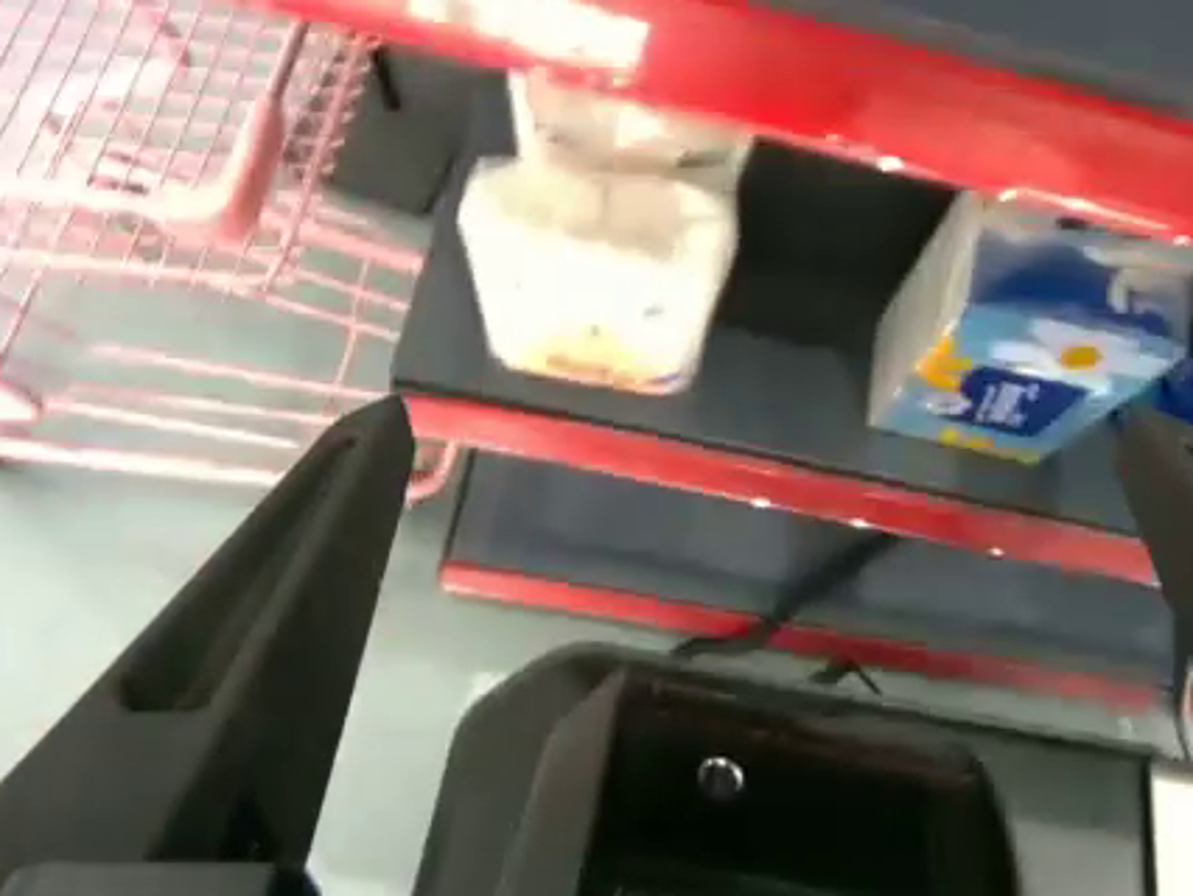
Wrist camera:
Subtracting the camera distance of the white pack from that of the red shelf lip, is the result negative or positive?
negative

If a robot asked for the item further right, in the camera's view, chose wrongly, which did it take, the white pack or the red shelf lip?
the white pack

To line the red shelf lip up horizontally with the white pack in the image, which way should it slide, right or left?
left

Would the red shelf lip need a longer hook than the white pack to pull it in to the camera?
no

